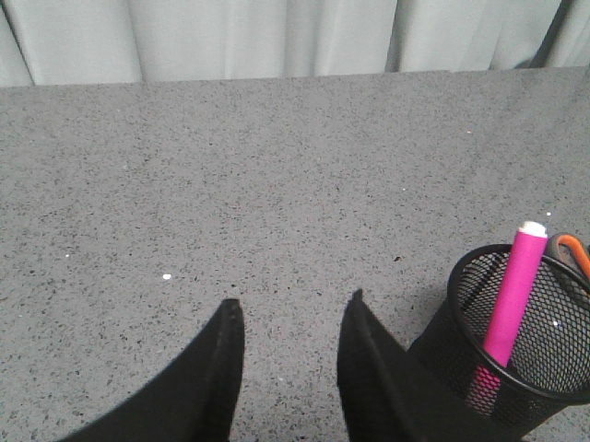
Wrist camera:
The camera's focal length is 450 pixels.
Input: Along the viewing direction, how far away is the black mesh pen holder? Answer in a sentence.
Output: By my estimate, the black mesh pen holder is 27.6cm from the camera.
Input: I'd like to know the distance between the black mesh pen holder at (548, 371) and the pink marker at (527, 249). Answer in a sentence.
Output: The real-world distance between the black mesh pen holder at (548, 371) and the pink marker at (527, 249) is approximately 9.0cm.
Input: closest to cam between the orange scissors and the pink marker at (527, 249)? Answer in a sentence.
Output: Between the orange scissors and the pink marker at (527, 249), the one more in the foreground is the pink marker.
